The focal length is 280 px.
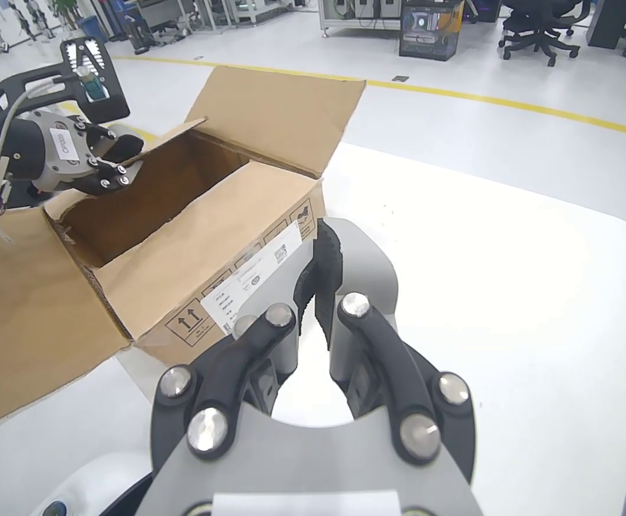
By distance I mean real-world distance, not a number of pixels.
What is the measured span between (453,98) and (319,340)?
2.205m

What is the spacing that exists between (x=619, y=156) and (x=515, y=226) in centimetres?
169.3

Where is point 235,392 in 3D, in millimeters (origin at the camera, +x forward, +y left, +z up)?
(65, 18, -30)

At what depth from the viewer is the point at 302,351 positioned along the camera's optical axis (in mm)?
354

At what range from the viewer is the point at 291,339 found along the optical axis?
0.086 m

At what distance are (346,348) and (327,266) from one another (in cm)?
3.3

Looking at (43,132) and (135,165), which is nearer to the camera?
(43,132)

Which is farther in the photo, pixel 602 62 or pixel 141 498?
pixel 602 62

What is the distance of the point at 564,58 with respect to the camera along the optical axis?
2.049 meters

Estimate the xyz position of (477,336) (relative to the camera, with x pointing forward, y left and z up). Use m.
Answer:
(0.331, -0.196, -0.095)

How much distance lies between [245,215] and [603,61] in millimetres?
3445

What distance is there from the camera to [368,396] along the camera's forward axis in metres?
0.079

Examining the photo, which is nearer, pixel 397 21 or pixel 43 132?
pixel 43 132

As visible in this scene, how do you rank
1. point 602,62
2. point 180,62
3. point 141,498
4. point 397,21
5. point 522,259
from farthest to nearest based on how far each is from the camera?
point 180,62
point 397,21
point 602,62
point 141,498
point 522,259

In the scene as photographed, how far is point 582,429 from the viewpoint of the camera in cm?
25.8

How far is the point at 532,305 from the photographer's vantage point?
340 millimetres

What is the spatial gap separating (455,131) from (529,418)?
178.7 cm

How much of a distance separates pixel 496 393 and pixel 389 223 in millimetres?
271

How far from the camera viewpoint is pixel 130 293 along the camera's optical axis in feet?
0.849

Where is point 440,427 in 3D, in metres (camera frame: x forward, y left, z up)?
(0.064, -0.029, -0.039)

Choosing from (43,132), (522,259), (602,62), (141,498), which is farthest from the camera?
(602,62)

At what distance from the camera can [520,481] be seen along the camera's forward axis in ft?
0.810

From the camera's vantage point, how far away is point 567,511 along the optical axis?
0.225 meters
